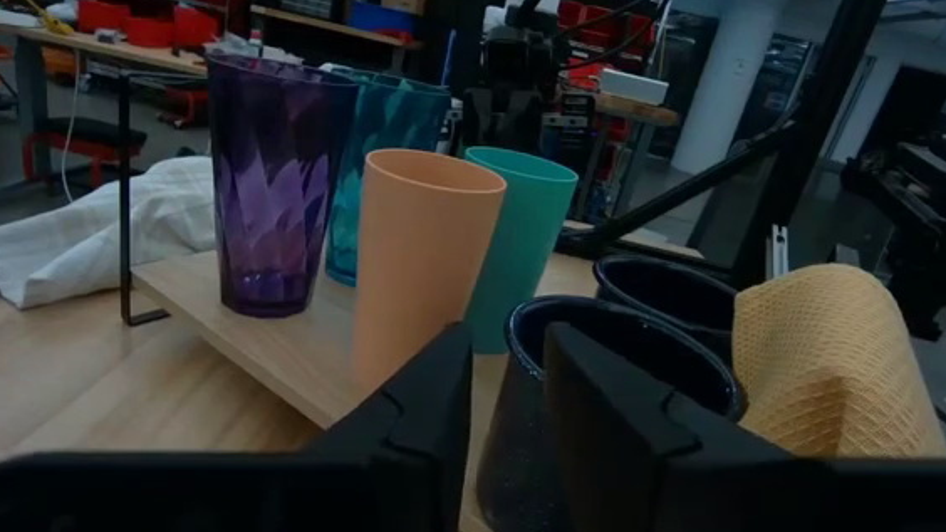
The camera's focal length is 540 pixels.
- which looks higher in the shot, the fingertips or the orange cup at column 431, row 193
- the orange cup at column 431, row 193
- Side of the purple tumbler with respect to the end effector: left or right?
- left
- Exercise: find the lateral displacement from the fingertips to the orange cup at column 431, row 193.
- 2.7 cm left
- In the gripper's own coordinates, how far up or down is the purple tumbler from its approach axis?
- 3.3 cm up
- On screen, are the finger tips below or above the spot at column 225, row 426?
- above
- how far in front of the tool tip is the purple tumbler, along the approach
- about 22.2 cm
